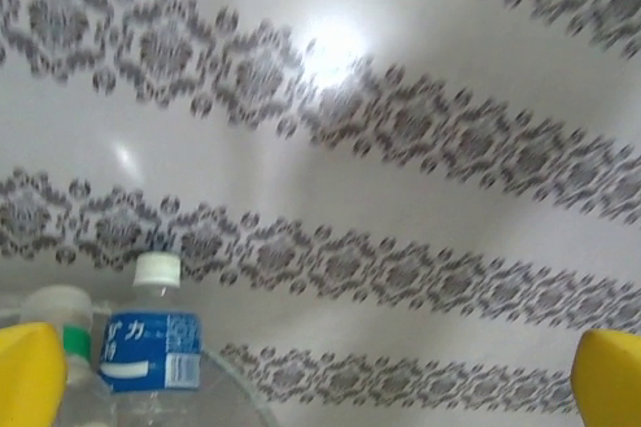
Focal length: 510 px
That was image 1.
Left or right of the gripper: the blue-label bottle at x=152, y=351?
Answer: left
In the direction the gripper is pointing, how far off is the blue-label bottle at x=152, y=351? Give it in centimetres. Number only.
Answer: 15.8
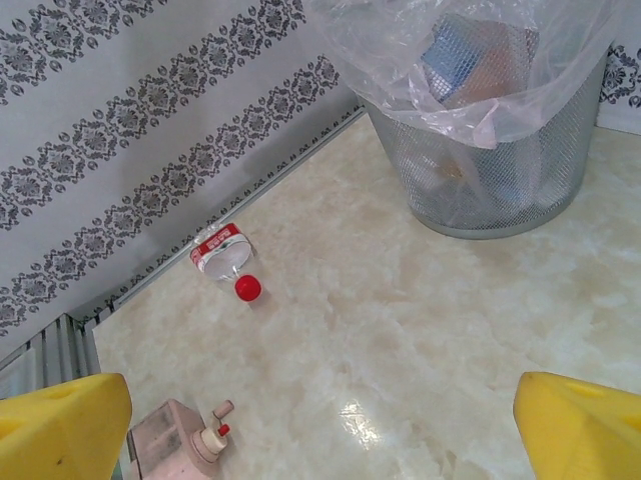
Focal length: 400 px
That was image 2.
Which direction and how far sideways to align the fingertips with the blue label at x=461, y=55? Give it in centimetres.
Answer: right 9.8
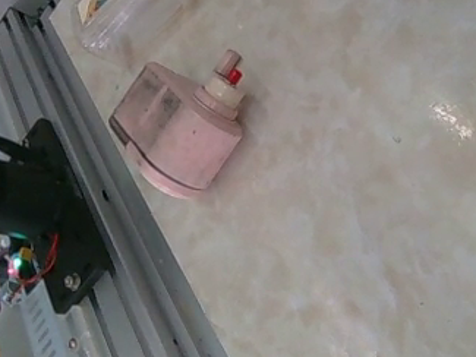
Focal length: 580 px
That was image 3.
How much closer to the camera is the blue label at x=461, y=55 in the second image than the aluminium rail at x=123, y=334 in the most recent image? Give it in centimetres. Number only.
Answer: 16.3
